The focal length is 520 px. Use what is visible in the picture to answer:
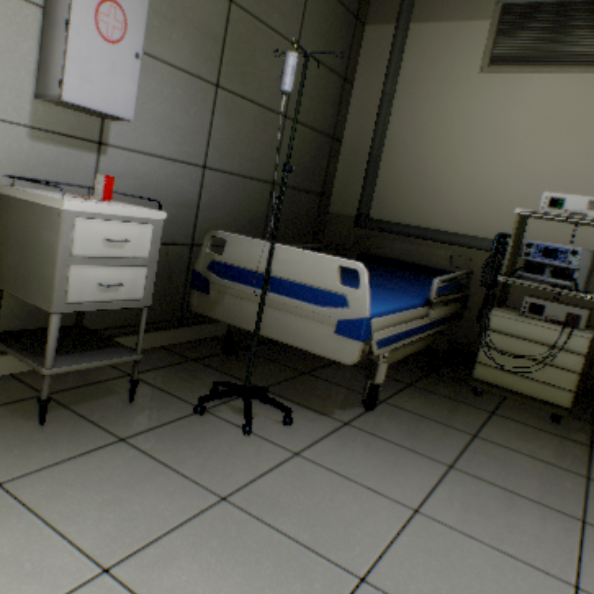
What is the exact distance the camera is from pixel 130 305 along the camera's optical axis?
2145 millimetres

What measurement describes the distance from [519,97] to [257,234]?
85.3 inches

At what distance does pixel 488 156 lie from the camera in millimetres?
4145

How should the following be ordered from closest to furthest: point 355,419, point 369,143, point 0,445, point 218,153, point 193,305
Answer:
1. point 0,445
2. point 355,419
3. point 193,305
4. point 218,153
5. point 369,143

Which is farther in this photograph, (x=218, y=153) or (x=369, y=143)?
(x=369, y=143)

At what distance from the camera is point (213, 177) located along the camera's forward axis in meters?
3.29

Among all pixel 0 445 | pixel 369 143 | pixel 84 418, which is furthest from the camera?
pixel 369 143

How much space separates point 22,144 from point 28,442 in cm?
125

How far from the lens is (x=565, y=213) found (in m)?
3.26

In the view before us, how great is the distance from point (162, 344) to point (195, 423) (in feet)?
3.55

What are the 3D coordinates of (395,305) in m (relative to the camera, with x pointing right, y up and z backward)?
(0.50, -0.04, -2.86)

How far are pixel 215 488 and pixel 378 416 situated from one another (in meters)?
1.24

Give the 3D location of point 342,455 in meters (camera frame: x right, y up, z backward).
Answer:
(0.18, -0.67, -2.26)

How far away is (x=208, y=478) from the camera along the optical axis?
1.85 meters

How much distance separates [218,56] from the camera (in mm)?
3056

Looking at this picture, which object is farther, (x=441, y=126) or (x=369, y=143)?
(x=369, y=143)

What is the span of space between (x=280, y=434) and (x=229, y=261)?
949mm

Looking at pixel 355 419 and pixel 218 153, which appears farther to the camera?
pixel 218 153

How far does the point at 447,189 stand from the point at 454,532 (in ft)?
9.88

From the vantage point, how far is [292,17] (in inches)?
142

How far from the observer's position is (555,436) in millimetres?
3097

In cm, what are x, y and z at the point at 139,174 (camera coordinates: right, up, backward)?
(-86, 67, -275)

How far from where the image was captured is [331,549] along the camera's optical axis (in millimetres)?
1622
